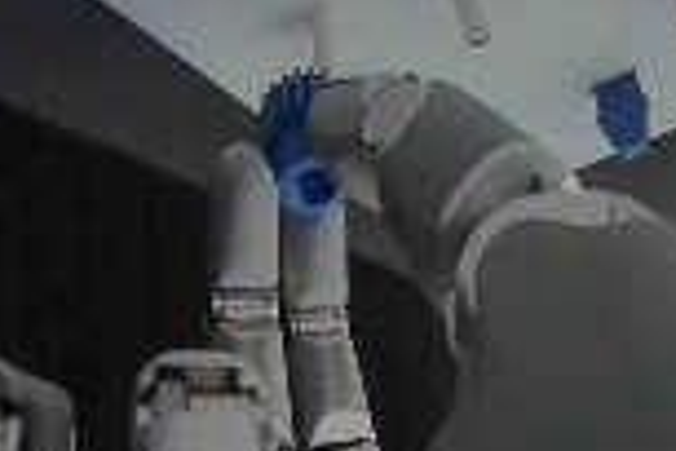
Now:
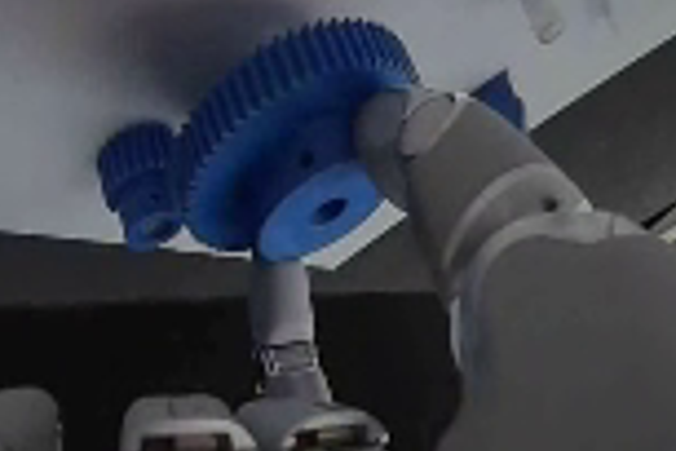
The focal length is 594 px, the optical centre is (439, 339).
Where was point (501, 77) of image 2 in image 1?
[630, 75]
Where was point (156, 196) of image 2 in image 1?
moved
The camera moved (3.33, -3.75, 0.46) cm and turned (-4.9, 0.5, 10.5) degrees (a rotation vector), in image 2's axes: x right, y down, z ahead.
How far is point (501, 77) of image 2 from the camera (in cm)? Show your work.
Same point in image 1: (630, 75)
Lens distortion: too large to triangulate
Estimated depth ≈ 20.3 cm
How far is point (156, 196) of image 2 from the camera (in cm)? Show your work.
Same point in image 1: it moved, so can't triangulate
Estimated depth ≈ 13.6 cm
